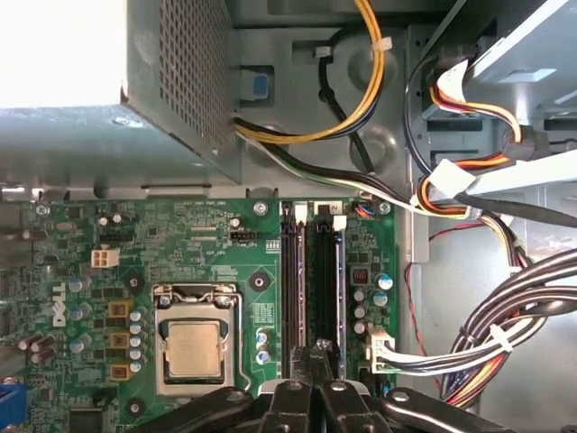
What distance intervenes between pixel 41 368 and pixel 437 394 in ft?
0.799

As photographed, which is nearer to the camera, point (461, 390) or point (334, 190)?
point (461, 390)

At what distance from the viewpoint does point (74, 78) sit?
0.072 metres

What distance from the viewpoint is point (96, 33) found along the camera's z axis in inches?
2.80

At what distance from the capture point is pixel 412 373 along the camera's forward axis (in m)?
0.172

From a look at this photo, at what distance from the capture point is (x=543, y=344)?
22.9 centimetres

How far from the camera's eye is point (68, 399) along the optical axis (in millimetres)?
213

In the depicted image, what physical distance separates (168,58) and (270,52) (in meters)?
0.144

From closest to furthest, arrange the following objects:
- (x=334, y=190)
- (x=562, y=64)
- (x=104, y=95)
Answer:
(x=104, y=95) → (x=562, y=64) → (x=334, y=190)

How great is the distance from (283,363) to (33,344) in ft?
0.472

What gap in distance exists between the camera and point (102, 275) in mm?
214

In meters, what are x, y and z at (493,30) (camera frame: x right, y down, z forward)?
(0.081, -0.075, 0.138)

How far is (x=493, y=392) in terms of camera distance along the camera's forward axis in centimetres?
22.9

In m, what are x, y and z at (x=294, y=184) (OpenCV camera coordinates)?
(0.004, -0.023, 0.222)

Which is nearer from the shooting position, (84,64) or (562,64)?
(84,64)

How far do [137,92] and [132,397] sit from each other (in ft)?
0.654

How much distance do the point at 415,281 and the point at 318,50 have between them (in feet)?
0.508

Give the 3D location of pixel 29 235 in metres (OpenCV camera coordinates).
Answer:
(-0.149, 0.008, 0.205)

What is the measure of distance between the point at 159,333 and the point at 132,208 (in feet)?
0.248

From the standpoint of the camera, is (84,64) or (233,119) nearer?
(84,64)

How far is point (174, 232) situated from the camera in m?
0.214

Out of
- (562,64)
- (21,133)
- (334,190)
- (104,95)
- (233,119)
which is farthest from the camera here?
(334,190)

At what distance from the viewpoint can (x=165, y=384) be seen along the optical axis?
207 millimetres
